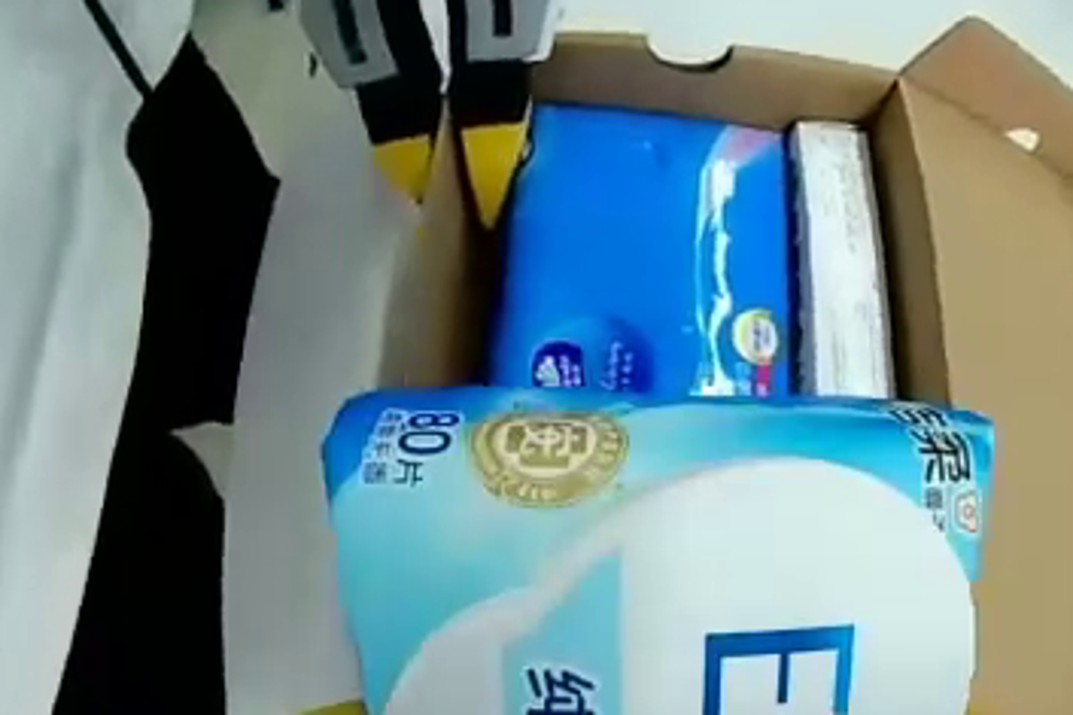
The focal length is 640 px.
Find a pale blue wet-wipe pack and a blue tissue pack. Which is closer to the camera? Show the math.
Pale blue wet-wipe pack: pixel (664, 631), depth ~ 6.5 cm
Blue tissue pack: pixel (645, 287), depth ~ 19.9 cm
Compare the depths: 6.5 < 19.9
Answer: pale blue wet-wipe pack
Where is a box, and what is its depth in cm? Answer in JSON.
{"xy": [1044, 311], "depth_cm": 20.2}
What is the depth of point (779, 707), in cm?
6.6
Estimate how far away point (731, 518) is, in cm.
6.7
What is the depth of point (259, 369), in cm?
24.3
